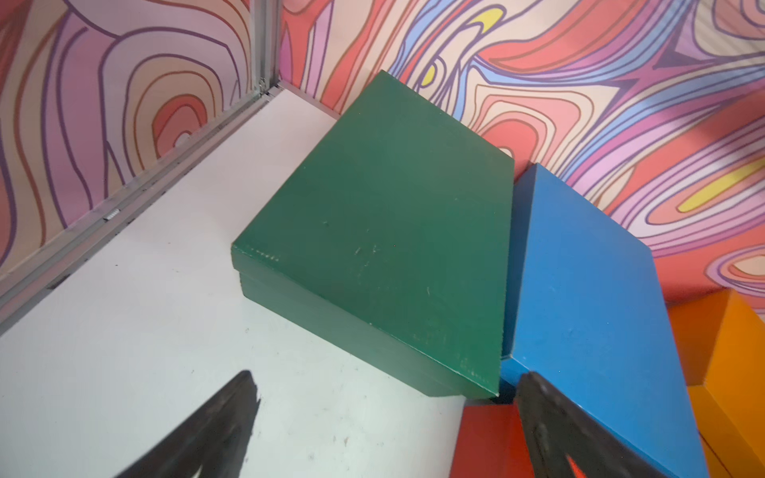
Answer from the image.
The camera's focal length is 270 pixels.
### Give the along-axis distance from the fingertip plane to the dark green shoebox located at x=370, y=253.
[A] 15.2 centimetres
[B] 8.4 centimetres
A

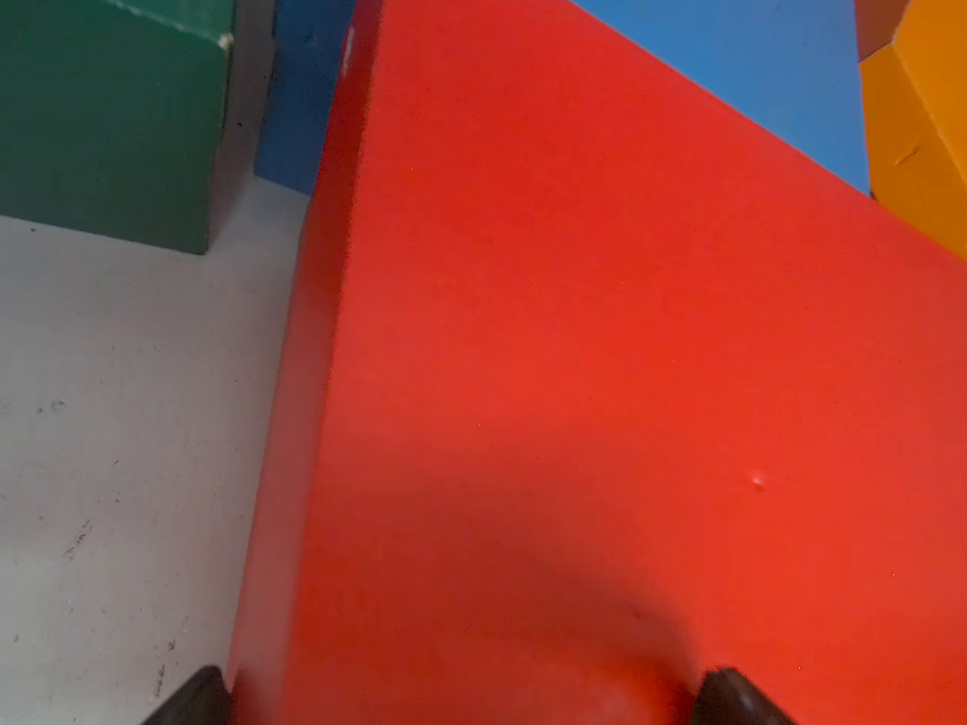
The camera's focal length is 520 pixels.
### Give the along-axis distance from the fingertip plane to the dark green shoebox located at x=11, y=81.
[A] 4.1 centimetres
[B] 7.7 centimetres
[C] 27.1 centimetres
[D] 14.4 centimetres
B

